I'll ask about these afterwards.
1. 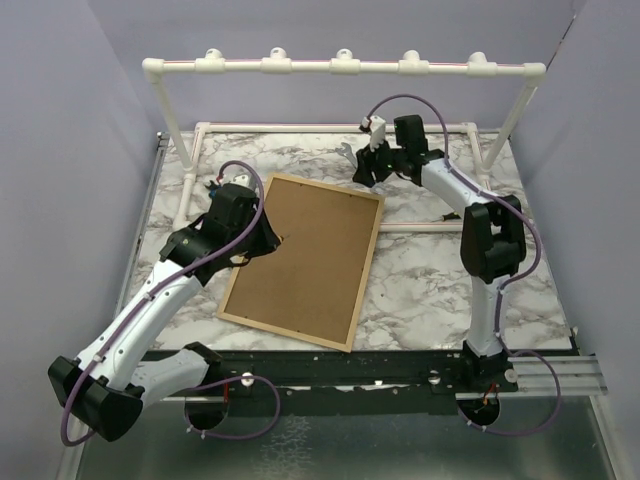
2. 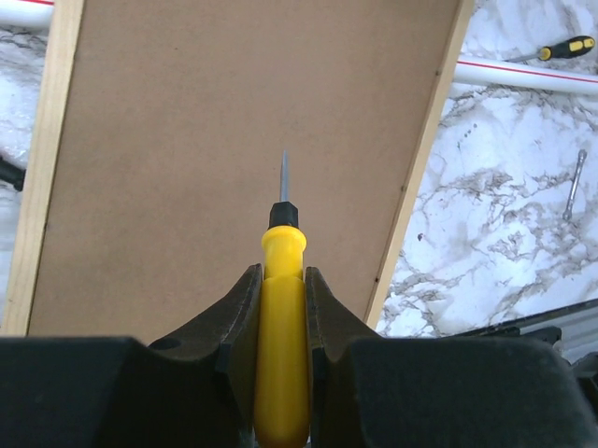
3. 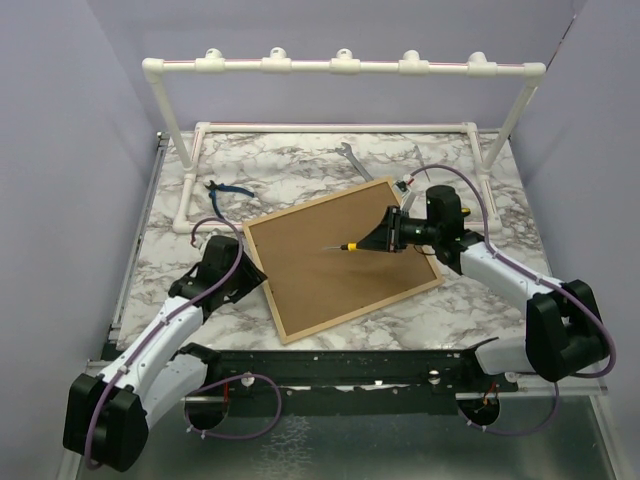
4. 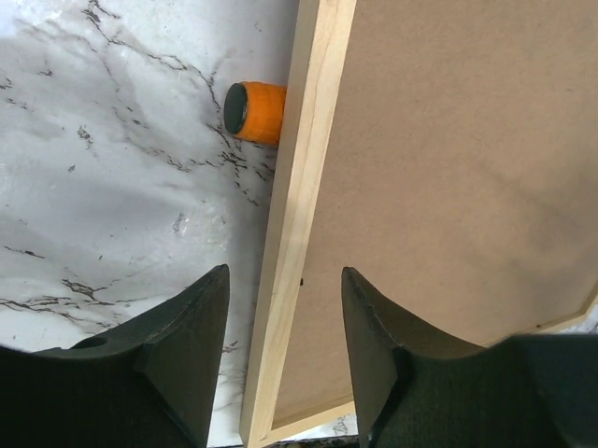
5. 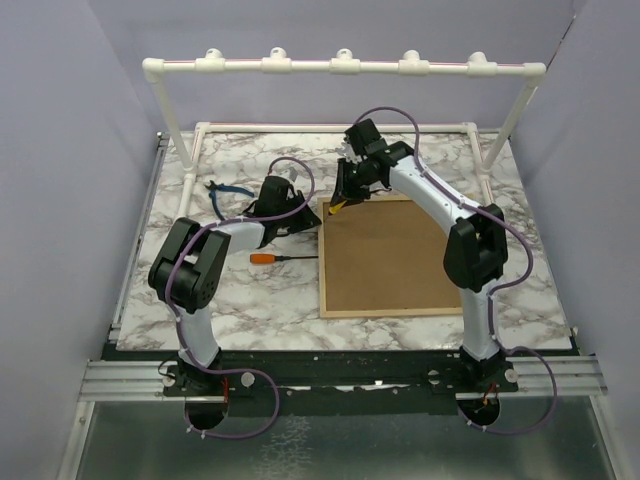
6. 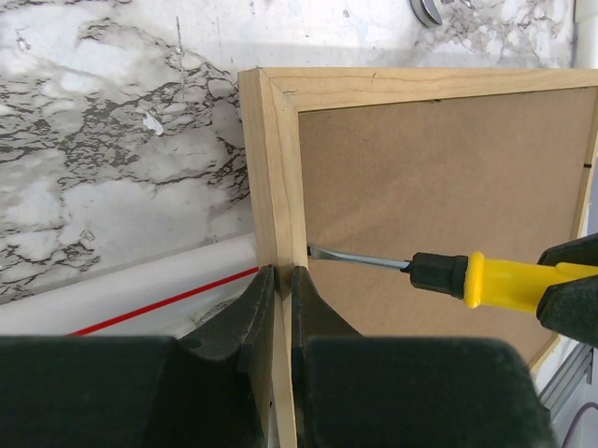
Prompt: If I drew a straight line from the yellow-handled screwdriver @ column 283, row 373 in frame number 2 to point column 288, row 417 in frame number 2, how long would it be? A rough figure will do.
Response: 1 cm

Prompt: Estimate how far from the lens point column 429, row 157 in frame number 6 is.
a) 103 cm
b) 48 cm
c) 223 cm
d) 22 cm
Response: d) 22 cm

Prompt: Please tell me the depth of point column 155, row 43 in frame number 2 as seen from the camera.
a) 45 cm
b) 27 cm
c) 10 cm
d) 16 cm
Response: b) 27 cm

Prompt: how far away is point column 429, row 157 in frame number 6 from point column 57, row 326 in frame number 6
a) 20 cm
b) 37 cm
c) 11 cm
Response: a) 20 cm

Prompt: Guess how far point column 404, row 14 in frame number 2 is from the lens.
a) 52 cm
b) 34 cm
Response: b) 34 cm

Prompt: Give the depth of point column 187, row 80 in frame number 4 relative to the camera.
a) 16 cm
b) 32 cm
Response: a) 16 cm

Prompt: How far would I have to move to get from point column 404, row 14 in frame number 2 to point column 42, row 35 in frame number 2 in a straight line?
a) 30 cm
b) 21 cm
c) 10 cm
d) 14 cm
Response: a) 30 cm

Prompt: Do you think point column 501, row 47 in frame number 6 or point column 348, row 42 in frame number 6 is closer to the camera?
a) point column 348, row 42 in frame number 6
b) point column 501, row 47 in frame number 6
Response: a) point column 348, row 42 in frame number 6

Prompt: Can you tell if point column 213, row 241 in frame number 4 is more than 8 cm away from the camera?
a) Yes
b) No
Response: a) Yes

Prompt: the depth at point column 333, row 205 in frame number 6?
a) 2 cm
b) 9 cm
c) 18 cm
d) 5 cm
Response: c) 18 cm

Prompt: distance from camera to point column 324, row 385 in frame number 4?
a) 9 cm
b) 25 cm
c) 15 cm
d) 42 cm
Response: b) 25 cm

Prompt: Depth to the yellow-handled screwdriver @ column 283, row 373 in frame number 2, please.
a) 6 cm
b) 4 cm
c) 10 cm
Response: c) 10 cm

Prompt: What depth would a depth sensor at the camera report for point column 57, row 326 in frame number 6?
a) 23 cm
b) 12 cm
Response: b) 12 cm

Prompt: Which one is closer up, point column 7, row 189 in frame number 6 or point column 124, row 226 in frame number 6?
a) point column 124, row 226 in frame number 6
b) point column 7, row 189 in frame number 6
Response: b) point column 7, row 189 in frame number 6

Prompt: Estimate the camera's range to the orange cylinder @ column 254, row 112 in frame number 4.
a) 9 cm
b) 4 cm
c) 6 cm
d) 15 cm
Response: d) 15 cm

